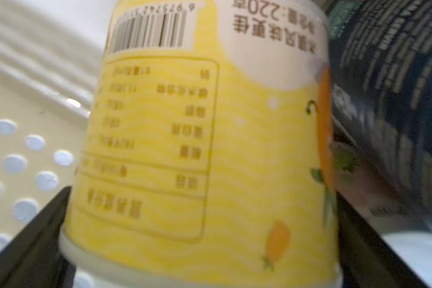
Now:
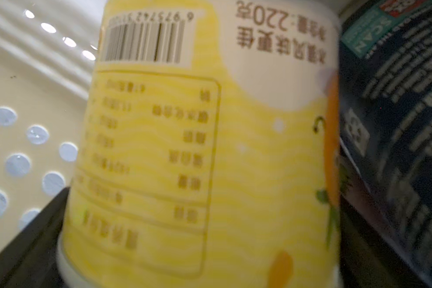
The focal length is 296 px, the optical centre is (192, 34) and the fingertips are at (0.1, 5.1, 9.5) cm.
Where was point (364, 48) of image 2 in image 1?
[336, 30]
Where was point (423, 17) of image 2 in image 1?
out of view
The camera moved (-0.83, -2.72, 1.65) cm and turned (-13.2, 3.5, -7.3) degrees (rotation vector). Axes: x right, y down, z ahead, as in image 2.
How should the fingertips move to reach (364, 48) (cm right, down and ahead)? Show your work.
Match in image 1: (336, 30)
Lens distortion: small
Corrected for the turn = (336, 30) rotated by (13.2, -3.5, 7.3) degrees = (321, -21)
Shift in y = -21 - 48 = -69 px
Pixels from centre = -21 - 34 = -55 px
Depth = (focal length · move down - pixels from centre · move ahead) / shift = (296 · (-2.72) - (-55) · 1.65) / (-69) = (-805.12 - (-90.75)) / (-69) = -714.37 / (-69) = 10.4 cm
Right of the camera = (x - centre x) · depth / focal length = (364 - 192) · 10.4 / 296 = 6.0 cm
Down from the camera = (y - centre y) · depth / focal length = (48 - 34) · 10.4 / 296 = 0.5 cm
From the fingertips = (right, down, depth) - fingertips = (6.0, 0.5, 10.4) - (0.1, 5.1, 9.5) = (5.9, -4.6, 0.9) cm
Would closing now pinch that exact spot? no
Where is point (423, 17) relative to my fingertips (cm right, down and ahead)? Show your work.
Match in image 1: out of view, so can't triangulate
Depth ≈ 9.6 cm
Right of the camera = (x - centre x) · depth / focal length = (423 - 192) · 9.6 / 296 = 7.5 cm
Down from the camera = (y - centre y) · depth / focal length = (17 - 34) · 9.6 / 296 = -0.6 cm
From the fingertips = (right, down, depth) - fingertips = (7.5, -0.6, 9.6) - (0.1, 5.1, 9.5) = (7.4, -5.7, 0.1) cm
Would closing now pinch that exact spot? no
